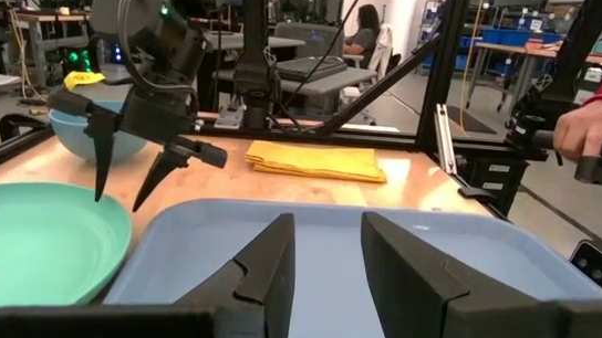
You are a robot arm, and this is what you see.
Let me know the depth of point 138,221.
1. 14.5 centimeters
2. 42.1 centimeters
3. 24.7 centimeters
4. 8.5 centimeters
2
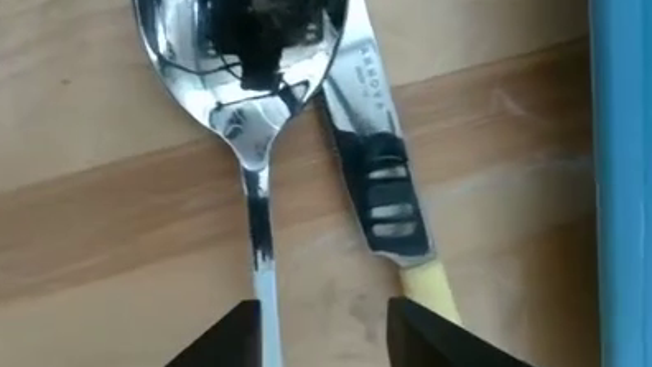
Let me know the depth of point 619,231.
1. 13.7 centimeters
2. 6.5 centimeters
1
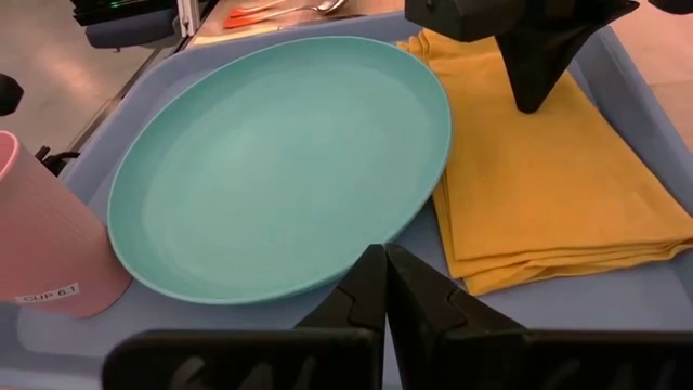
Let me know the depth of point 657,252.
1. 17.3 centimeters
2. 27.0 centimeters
1
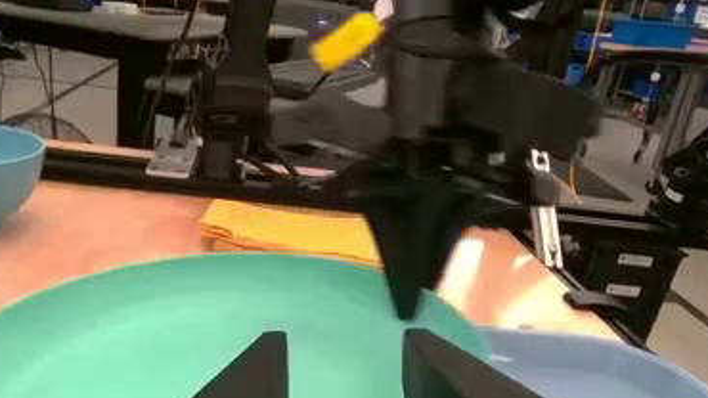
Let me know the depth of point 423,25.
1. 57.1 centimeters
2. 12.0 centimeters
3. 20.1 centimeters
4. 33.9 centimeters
4
